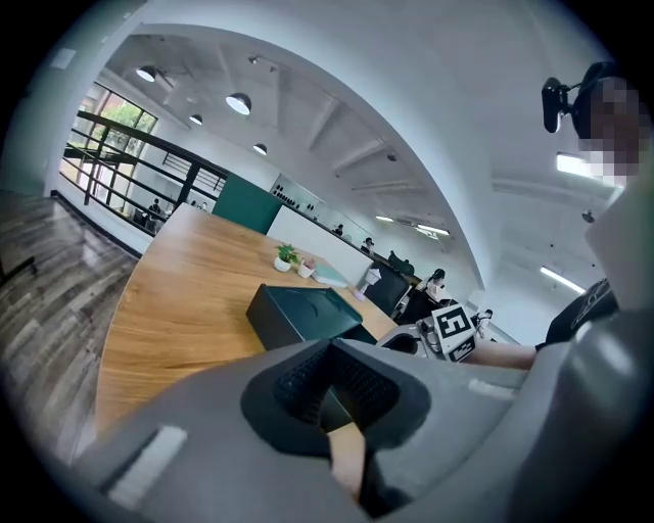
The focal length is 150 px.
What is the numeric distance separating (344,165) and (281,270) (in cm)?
527.3

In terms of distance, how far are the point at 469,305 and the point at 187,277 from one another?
536.1 cm

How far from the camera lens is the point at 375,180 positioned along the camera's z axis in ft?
15.041

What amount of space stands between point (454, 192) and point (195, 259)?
2.502 metres

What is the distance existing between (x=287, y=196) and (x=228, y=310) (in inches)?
281.65

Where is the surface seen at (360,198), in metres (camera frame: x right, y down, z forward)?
(1.371, -2.777, 6.383)

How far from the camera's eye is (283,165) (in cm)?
536.3

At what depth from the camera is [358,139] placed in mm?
3245

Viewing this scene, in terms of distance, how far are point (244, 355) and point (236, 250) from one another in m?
0.378

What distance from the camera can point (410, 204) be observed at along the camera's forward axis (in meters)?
4.576

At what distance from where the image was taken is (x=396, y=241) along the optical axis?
5.769 meters

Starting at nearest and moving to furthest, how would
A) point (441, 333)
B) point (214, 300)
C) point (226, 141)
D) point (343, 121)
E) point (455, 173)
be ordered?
1. point (441, 333)
2. point (214, 300)
3. point (455, 173)
4. point (343, 121)
5. point (226, 141)

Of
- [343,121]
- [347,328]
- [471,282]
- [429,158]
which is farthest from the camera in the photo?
[471,282]

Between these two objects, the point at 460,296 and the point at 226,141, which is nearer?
the point at 460,296

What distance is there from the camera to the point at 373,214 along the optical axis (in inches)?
262.74

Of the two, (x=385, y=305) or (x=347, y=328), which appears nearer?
(x=347, y=328)

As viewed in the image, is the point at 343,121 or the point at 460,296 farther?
the point at 460,296

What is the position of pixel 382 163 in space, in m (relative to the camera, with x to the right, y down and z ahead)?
(1.442, -2.636, 3.602)

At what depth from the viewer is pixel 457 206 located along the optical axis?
5.502 feet

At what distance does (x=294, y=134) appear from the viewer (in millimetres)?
4214

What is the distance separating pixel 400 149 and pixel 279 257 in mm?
1637

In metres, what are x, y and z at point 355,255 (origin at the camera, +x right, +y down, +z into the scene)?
(0.243, -0.057, 1.407)

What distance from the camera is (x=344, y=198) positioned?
247.32 inches
